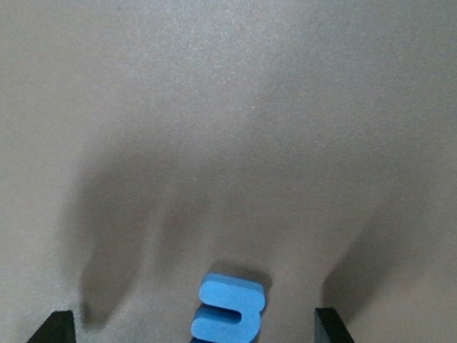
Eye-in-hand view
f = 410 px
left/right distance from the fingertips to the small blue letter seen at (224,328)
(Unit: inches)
0.4 in to the right
